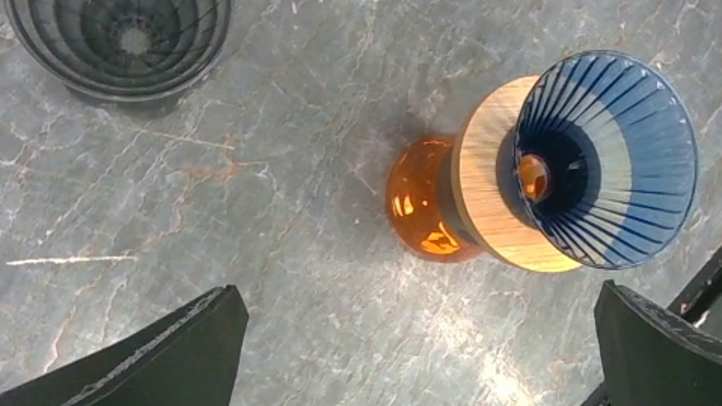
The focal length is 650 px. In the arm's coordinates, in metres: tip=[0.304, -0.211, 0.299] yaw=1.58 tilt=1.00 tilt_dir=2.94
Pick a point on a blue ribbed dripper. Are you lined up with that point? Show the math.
Blue ribbed dripper: pixel (599, 157)
Spot straight below the gripper: (280, 285)
Offset right in the image ≈ 0.145 m
Offset up in the image ≈ 0.068 m
Image right, in the arm's axes = (cos(yaw), sin(yaw)) = (cos(1.58), sin(1.58)) = (-0.009, 1.000)
Image up, in the arm's axes = (-sin(yaw), cos(yaw)) = (-1.000, -0.009)
Move = offset right × image right + offset up × image up = 0.145 × (-0.009, 1.000) + 0.068 × (-1.000, -0.009) = (-0.069, 0.144) m
Goal = tip + move = (0.304, -0.211) + (-0.069, 0.144) = (0.235, -0.067) m
Distance to move = √((-0.069)² + 0.144²) = 0.160 m
Lined up (within 0.02 m)? 0.160 ≥ 0.02, so no
